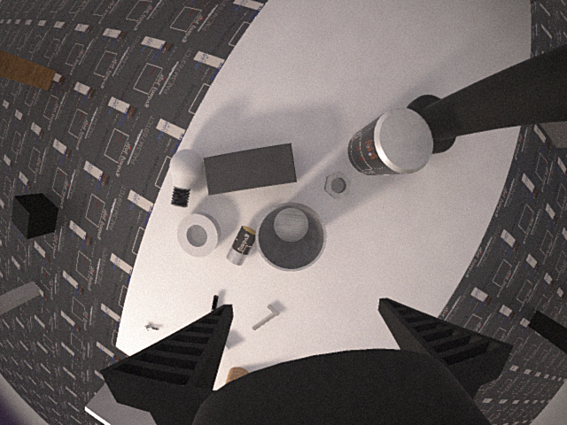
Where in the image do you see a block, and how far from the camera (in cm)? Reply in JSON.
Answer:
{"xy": [250, 169], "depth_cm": 30.6}

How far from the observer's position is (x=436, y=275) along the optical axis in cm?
35.3

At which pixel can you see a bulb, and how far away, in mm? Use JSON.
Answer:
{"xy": [184, 174], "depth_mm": 302}

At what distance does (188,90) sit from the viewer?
3.123 feet

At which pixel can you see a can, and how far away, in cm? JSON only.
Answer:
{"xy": [392, 144], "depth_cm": 21.3}

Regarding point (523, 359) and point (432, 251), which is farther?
point (523, 359)

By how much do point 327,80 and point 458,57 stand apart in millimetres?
258

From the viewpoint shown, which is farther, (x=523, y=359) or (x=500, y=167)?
(x=523, y=359)

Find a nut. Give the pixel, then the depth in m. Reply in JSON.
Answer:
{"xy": [345, 182], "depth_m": 0.327}

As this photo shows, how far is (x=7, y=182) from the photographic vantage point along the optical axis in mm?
1040

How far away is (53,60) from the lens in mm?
924

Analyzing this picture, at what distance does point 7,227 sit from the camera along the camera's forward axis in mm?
1086

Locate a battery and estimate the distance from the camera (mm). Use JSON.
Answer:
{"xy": [241, 245], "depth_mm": 328}

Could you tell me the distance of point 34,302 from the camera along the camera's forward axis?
1153mm

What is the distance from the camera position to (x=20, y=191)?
1043 mm

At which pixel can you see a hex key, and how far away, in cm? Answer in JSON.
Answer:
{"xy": [267, 317], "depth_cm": 36.2}

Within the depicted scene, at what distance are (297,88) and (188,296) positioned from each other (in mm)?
358

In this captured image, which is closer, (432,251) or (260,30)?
(260,30)

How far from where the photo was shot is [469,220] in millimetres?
340

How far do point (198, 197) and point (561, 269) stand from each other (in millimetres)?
2342

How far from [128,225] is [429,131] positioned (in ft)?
3.988

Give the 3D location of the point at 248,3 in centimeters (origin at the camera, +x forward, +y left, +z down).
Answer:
(88.6, 16.5, -98.9)

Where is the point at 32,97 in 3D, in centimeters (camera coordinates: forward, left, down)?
(95.8, 171.5, -78.4)
